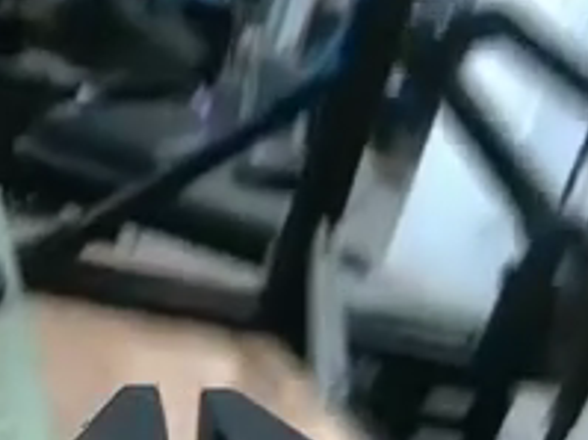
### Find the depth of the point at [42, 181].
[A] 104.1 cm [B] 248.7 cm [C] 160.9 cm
[A] 104.1 cm

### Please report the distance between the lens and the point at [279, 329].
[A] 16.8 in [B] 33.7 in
[B] 33.7 in

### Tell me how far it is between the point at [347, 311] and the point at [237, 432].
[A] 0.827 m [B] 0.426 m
[A] 0.827 m

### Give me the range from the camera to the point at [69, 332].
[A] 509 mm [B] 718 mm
[B] 718 mm

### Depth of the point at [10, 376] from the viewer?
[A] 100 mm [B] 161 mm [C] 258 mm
[C] 258 mm

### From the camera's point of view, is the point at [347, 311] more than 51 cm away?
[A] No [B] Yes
[B] Yes

